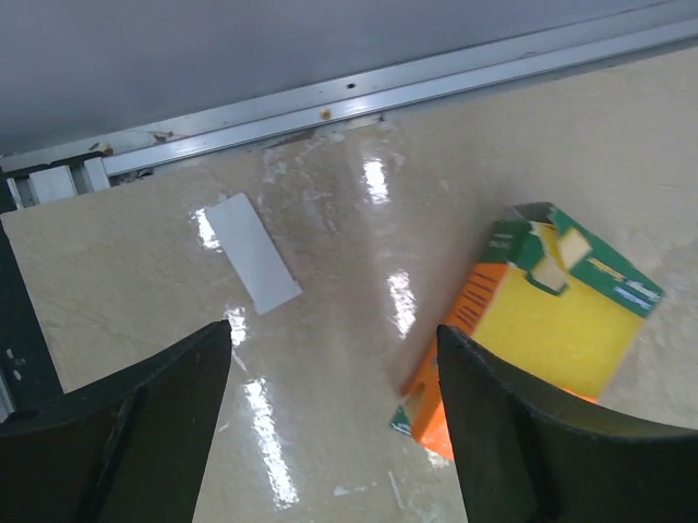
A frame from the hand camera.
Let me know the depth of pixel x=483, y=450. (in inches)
Close to 3.8 in.
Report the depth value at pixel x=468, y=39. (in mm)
Roughly 241 mm.
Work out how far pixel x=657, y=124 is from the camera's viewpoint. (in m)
Looks like 0.236 m.
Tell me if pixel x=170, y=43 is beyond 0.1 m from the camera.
Yes
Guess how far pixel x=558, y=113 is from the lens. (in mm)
Around 232 mm.
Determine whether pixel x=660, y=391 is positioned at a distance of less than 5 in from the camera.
No
